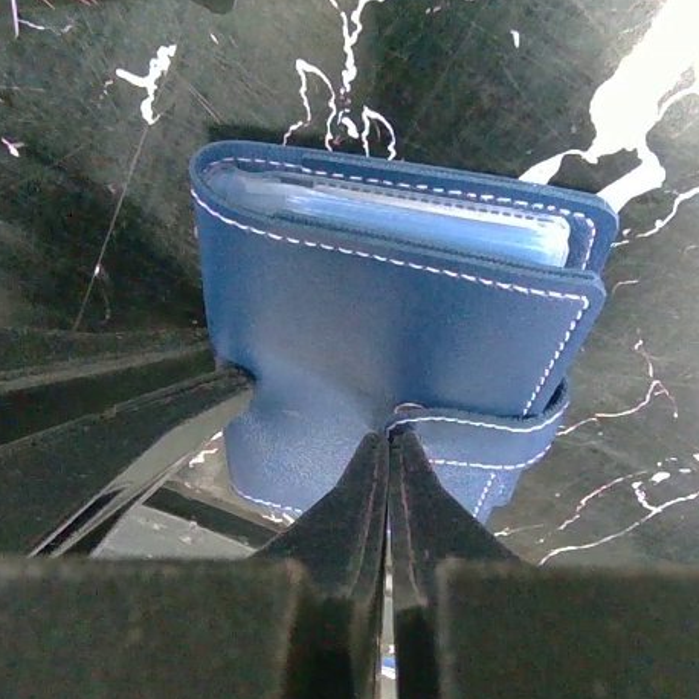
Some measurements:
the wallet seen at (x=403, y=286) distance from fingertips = 4.2 centimeters.
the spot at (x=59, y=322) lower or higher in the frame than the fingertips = Higher.
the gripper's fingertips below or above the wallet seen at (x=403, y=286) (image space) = Below.
